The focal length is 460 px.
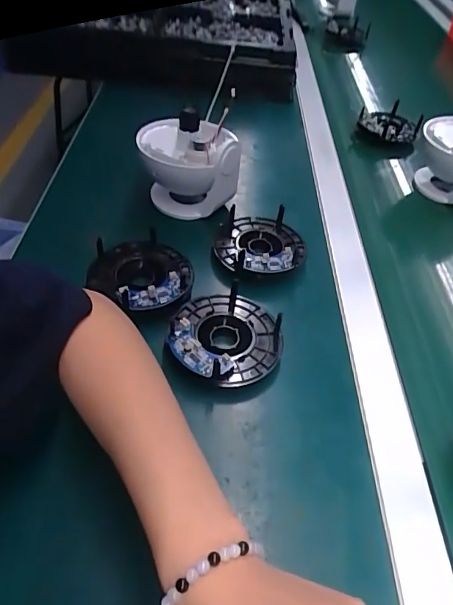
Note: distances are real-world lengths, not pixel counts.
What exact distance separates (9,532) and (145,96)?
701mm

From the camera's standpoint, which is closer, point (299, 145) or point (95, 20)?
point (299, 145)

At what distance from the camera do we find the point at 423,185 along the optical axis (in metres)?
0.683

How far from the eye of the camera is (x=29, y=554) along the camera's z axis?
0.295 m

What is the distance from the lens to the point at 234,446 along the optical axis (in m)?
0.360

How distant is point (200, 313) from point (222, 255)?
94 millimetres

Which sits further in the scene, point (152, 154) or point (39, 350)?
point (152, 154)

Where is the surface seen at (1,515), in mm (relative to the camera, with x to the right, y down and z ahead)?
(-145, 137, 292)

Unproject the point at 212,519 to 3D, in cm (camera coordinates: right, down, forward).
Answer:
(-0.7, 10.5, 21.9)

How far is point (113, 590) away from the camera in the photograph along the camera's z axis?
295mm

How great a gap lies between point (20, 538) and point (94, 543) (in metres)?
0.047

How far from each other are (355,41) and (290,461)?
1.176 meters

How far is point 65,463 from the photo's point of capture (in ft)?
0.951

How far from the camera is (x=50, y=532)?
29.5 cm

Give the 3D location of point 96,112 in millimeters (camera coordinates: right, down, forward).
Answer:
(-218, -319, 764)

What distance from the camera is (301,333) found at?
447 millimetres

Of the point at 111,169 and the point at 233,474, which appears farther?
the point at 111,169

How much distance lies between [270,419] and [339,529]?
95mm

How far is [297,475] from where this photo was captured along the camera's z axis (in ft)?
1.163

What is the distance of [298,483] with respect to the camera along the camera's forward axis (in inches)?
13.79

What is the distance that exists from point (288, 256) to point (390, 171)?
300 mm

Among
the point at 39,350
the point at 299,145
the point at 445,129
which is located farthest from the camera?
the point at 299,145

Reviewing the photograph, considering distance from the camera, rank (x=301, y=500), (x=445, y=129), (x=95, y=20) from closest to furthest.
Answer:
1. (x=301, y=500)
2. (x=445, y=129)
3. (x=95, y=20)
